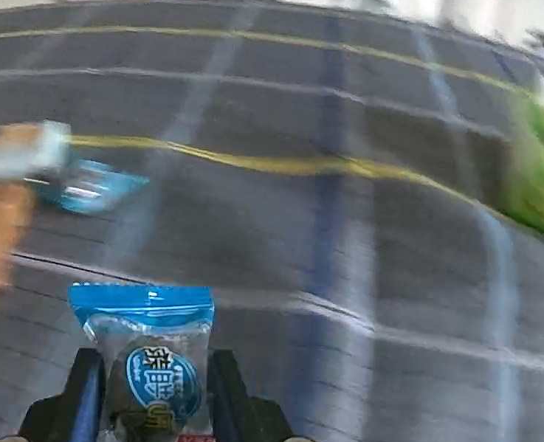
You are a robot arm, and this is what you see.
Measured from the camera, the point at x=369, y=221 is 253 mm away.
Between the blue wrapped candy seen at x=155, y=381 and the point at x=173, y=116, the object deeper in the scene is the point at x=173, y=116.
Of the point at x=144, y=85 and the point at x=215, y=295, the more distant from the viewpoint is the point at x=144, y=85.
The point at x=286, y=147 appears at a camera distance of 301 mm.
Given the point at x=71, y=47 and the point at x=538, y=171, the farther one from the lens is the point at x=71, y=47.
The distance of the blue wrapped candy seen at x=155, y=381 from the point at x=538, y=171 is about 253 mm.
